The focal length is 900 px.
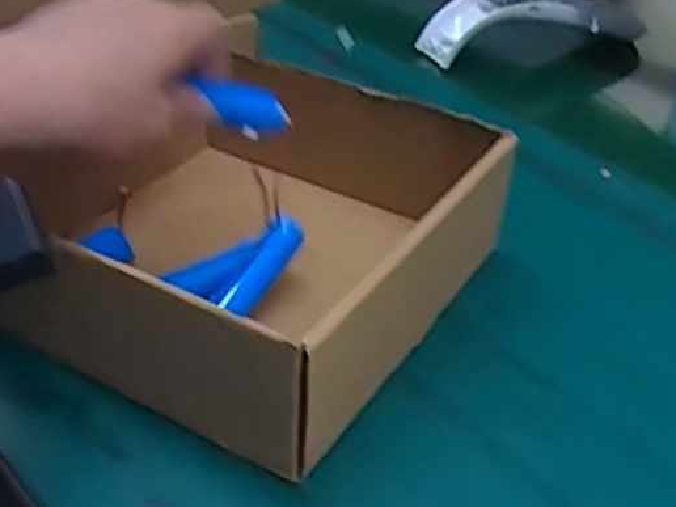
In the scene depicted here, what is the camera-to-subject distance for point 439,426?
378 millimetres

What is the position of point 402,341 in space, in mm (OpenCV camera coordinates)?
(30, 40, 409)

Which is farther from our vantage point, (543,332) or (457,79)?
(457,79)

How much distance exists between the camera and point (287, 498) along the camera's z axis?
13.81 inches

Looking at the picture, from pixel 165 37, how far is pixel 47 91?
5.3 centimetres

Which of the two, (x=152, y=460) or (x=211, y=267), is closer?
(x=152, y=460)

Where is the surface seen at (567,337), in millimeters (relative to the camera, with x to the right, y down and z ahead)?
(123, 45, 480)

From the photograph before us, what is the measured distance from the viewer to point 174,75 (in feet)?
1.280

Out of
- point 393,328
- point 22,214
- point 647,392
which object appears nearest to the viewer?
point 22,214

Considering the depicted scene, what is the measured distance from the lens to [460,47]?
671 millimetres

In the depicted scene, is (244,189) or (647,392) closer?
(647,392)

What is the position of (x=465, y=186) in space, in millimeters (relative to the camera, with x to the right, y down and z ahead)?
(57, -30, 403)

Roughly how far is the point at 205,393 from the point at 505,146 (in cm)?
18.6

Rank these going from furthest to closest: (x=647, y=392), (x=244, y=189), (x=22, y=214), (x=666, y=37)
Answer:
1. (x=666, y=37)
2. (x=244, y=189)
3. (x=647, y=392)
4. (x=22, y=214)

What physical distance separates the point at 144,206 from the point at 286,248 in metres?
0.114

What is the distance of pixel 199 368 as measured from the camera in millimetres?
351

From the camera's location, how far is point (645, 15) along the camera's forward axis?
1.908 metres

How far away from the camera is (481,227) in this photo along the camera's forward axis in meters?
0.425

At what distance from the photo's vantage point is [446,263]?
1.349ft

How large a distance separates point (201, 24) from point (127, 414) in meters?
0.166

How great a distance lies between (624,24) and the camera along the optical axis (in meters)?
0.707

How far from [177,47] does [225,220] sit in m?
0.159

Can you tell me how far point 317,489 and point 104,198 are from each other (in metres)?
0.218
